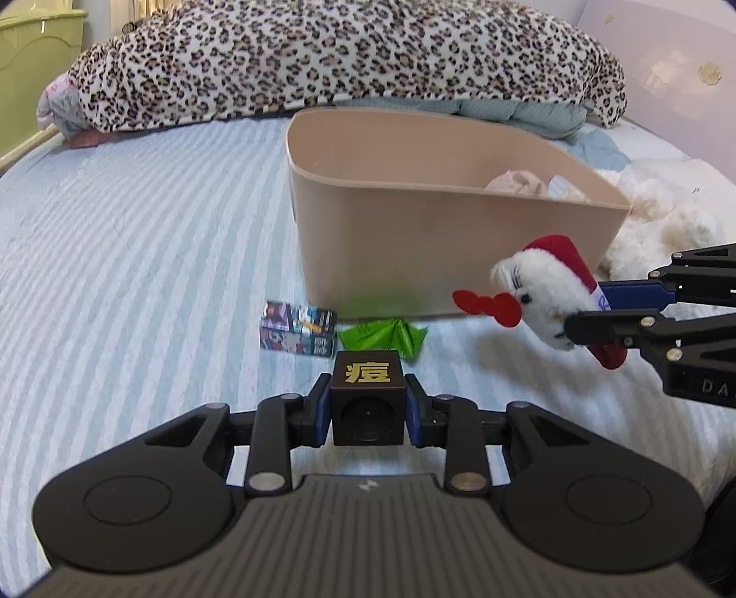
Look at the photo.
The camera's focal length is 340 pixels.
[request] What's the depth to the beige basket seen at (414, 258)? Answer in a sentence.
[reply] It's roughly 0.214 meters from the lens.
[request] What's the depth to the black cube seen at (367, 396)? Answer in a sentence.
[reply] It's roughly 0.125 meters from the lens.
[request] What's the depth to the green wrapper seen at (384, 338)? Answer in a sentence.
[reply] It's roughly 0.235 meters from the lens.
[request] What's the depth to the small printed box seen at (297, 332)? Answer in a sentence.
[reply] It's roughly 0.219 meters from the lens.
